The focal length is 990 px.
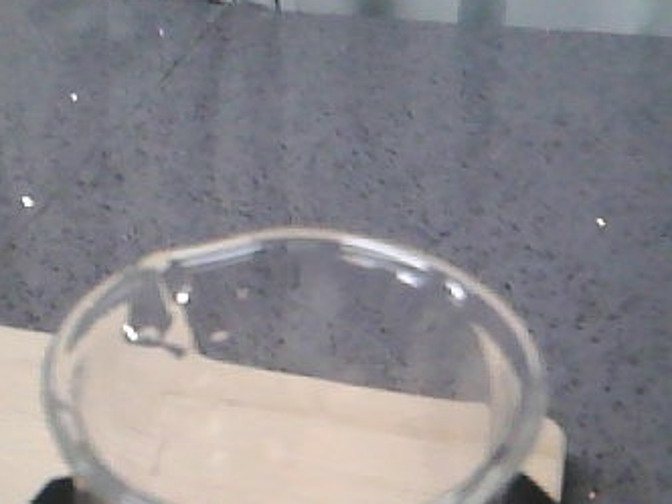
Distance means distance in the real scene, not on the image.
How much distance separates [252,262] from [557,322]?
9.53 inches

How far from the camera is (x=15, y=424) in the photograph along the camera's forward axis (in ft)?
0.915

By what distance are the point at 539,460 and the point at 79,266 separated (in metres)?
0.194

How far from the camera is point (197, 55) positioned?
53.6 centimetres

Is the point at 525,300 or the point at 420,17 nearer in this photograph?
the point at 525,300

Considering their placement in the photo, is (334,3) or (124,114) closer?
(124,114)

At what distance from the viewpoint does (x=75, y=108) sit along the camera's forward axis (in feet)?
1.596

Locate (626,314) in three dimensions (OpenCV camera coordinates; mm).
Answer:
(100, 22, 346)

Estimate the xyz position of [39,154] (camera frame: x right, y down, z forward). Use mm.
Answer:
(-135, -44, 448)

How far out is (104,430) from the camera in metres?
0.112

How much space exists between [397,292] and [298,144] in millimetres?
346

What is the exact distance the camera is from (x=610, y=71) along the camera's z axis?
507mm

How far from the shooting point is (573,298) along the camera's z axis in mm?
354

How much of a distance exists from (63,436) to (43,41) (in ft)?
1.628

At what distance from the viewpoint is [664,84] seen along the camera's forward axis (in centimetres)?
49.4

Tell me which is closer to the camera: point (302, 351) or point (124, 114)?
point (302, 351)

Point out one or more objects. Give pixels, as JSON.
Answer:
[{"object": "beaker", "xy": [292, 480]}]

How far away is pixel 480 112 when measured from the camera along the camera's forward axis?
0.475m
